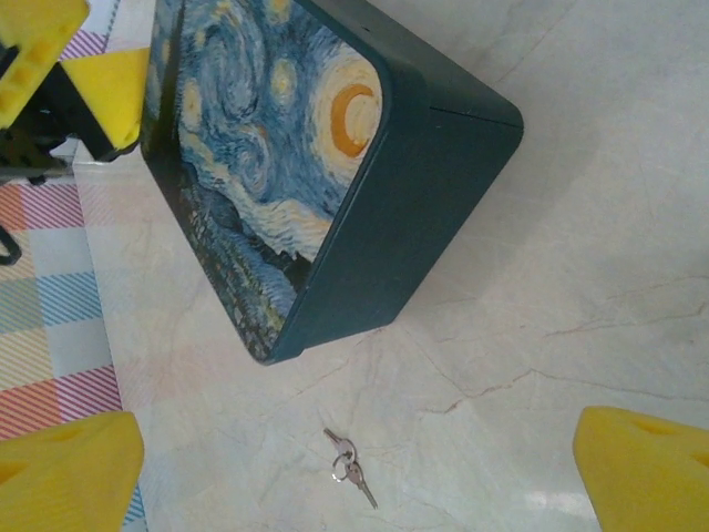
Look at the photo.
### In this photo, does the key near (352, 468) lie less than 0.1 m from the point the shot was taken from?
no

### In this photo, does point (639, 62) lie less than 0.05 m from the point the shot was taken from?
no

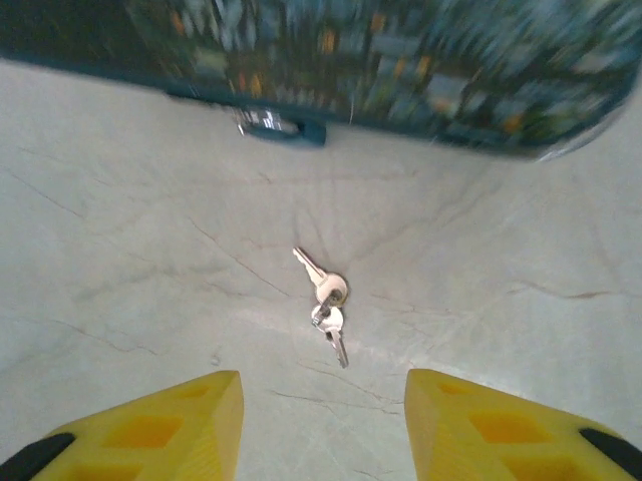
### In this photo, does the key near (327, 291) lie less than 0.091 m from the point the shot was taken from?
no

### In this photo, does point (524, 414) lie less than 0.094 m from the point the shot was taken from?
yes

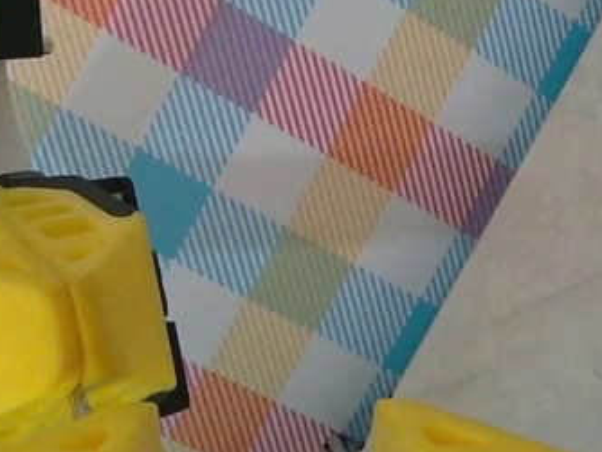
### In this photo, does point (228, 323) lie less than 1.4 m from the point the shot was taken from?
yes

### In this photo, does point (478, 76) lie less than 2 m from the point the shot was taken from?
yes

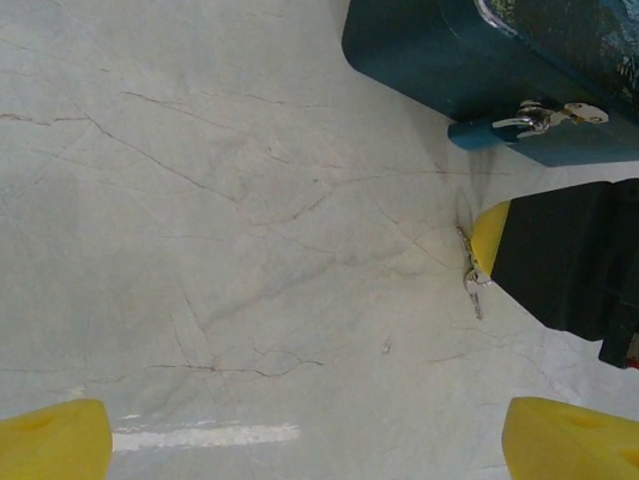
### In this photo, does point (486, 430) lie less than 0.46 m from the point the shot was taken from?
yes

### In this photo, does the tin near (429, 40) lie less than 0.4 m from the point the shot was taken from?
yes

